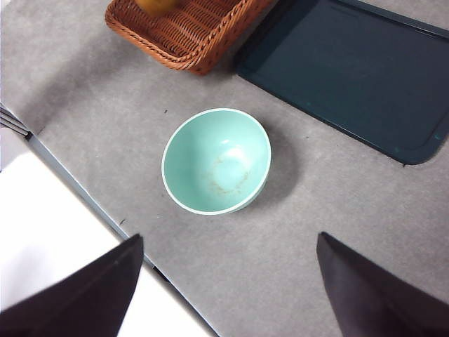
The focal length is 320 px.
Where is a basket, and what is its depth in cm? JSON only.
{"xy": [186, 29], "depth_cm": 47.6}
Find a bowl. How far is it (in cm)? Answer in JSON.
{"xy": [216, 160], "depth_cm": 38.9}
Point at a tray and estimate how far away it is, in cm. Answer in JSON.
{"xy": [351, 70], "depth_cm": 38.1}
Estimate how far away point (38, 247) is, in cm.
41.8
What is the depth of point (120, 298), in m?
0.102
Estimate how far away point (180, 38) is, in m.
0.472
